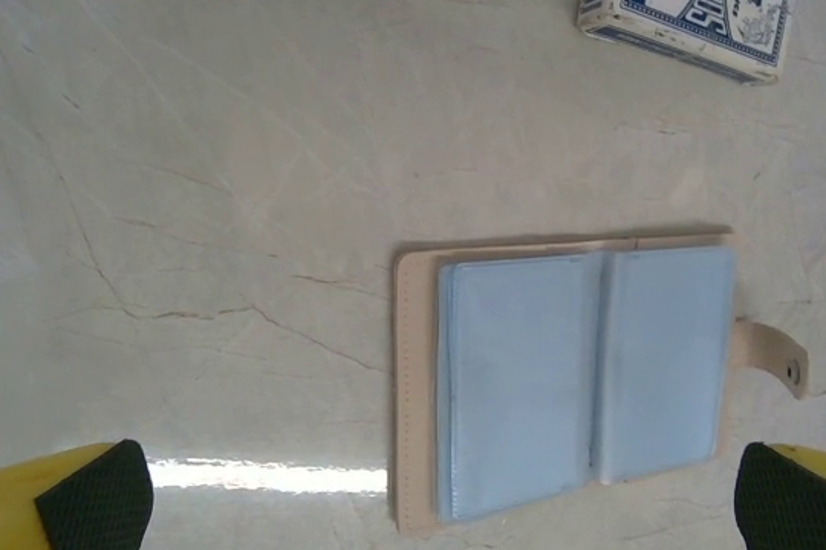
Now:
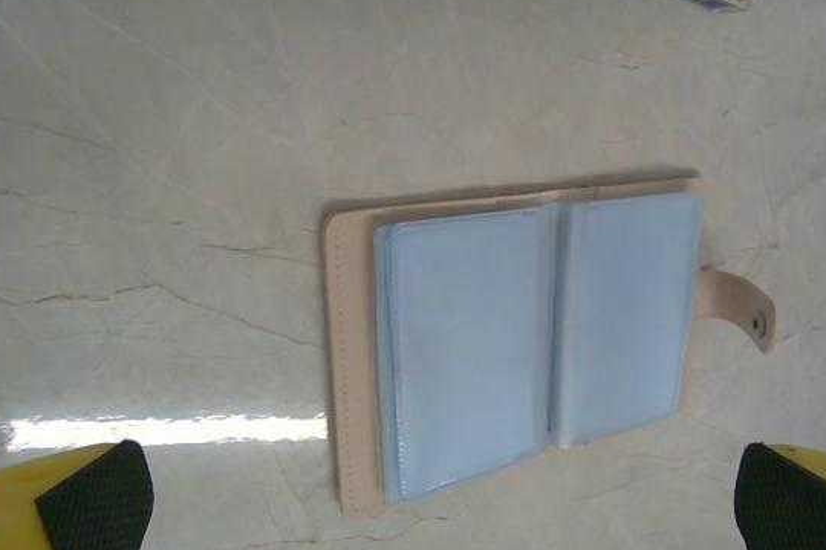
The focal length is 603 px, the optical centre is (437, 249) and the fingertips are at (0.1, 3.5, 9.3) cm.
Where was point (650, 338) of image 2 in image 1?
[688, 382]
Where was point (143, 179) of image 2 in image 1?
[249, 217]
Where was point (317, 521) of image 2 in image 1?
[374, 537]
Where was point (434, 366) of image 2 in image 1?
[487, 395]
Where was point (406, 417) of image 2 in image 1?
[459, 442]
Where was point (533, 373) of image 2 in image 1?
[576, 409]
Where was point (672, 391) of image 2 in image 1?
[709, 437]
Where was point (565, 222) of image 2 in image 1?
[608, 269]
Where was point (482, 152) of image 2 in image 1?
[534, 204]
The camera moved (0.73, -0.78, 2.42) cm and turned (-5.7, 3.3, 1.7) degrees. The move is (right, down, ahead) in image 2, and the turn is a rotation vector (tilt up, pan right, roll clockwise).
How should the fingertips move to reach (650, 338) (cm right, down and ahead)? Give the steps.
Same point in image 1: (688, 382)
Lens distortion: small
Corrected for the turn = (688, 382) rotated by (5.7, -3.3, -1.7) degrees = (647, 311)
Parallax in y = 311 − 338 = -27 px
Pixels from centre = 311 − 249 = 62 px
Depth = (focal length × move down − pixels from centre × move ahead) / parallax = (603 × (-0.78) − 62 × 2.42) / (-27) = (-470.34 − 150.04) / (-27) = -620.38 / (-27) = 23.0 cm
Right of the camera = (x − centre x) × depth / focal length = (650 − 437) × 23.0 / 603 = 8.1 cm
Down from the camera = (y − centre y) × depth / focal length = (338 − 249) × 23.0 / 603 = 3.4 cm
Offset = (right, down, depth) − fingertips = (8.1, 3.4, 23.0) − (0.1, 3.5, 9.3) = (8.0, -0.1, 13.7) cm
Would the fingertips close on that exact spot? no
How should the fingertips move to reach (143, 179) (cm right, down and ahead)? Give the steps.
Same point in image 1: (249, 217)
Lens distortion: small
Corrected for the turn = (249, 217) rotated by (5.7, -3.3, -1.7) degrees = (206, 161)
Parallax in x = 206 − 143 = 63 px
Pixels from centre = 206 − 437 = -231 px
Depth = (focal length × move right − pixels from centre × move ahead) / parallax = (603 × 0.73 − (-231) × 2.42) / 63 = (440.19 − (-559.02)) / 63 = 999.21 / 63 = 15.9 cm
Right of the camera = (x − centre x) × depth / focal length = (143 − 437) × 15.9 / 603 = -7.8 cm
Down from the camera = (y − centre y) × depth / focal length = (179 − 249) × 15.9 / 603 = -1.8 cm
Offset = (right, down, depth) − fingertips = (-7.8, -1.8, 15.9) − (0.1, 3.5, 9.3) = (-7.9, -5.3, 6.6) cm
Would the fingertips close on that exact spot? no
